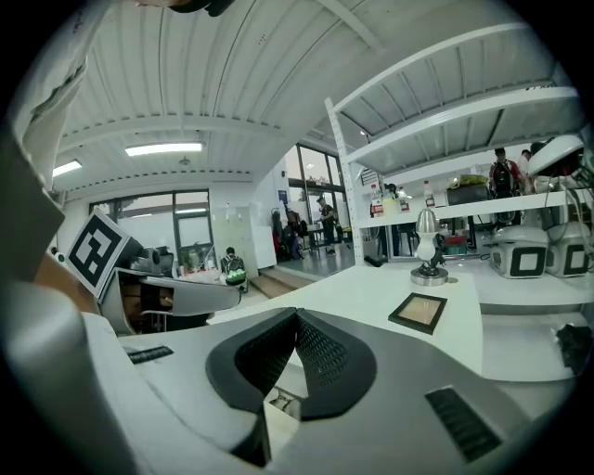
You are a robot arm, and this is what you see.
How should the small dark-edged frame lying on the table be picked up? Gently, by its edges.
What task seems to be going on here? A gripper seems to be getting ready to handle something on the white table, though it isn't clear exactly what.
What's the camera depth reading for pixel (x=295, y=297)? 51 centimeters
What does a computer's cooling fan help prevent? Overheating.
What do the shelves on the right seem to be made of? They seem to be made of white-painted metal.
